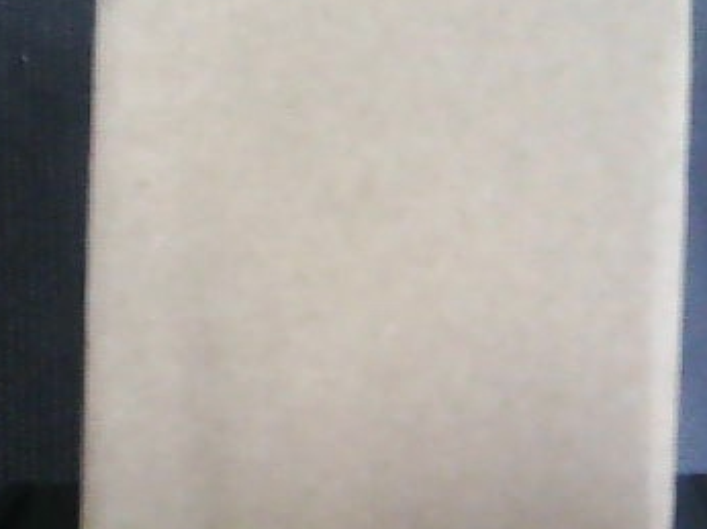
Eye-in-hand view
What's the range from the camera to the spot at pixel (266, 201)?
1. 3 centimeters
2. 7 centimeters
2

What's the range from the camera to the spot at pixel (656, 440)?
1. 11 centimeters
2. 7 centimeters
2

What's the range from the camera to the spot at pixel (385, 19)?
1. 7 centimeters
2. 4 centimeters
3. 2 centimeters
4. 1 centimeter
1

What's the range from the camera to the spot at pixel (397, 370)?
1. 32 centimeters
2. 7 centimeters
3. 15 centimeters
2

What's the range from the camera to the spot at pixel (397, 311)?
1. 5 centimeters
2. 7 centimeters
2

What's the range from the camera to the spot at pixel (630, 252)?
1. 7 centimeters
2. 4 centimeters
1

Is the spot at pixel (374, 227) less than 10 centimeters from the camera?
1. No
2. Yes
2

Report the point-to-point distance between the spot at pixel (385, 19) and the spot at pixel (656, 440).
1. 4 centimeters
2. 7 centimeters
3. 21 centimeters
4. 12 centimeters
1

